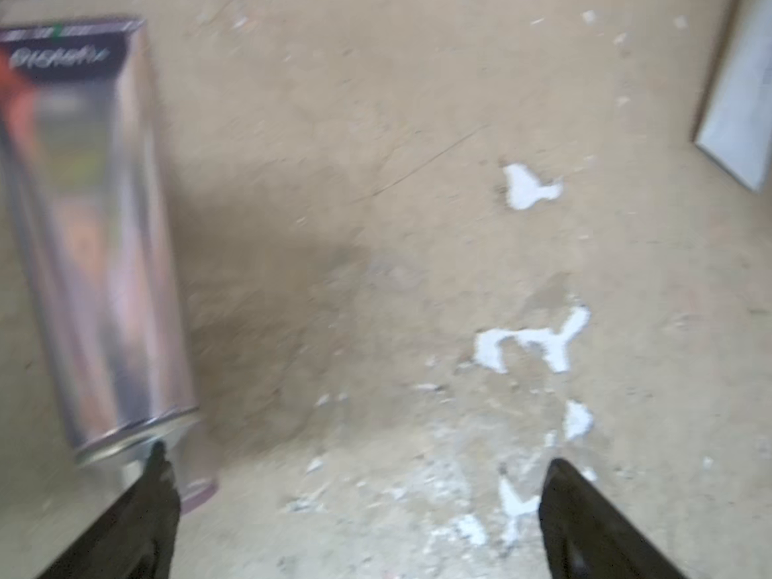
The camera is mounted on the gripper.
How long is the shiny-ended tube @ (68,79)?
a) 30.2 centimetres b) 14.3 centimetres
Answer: b
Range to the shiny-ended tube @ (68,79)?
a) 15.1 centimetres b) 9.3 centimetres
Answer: a
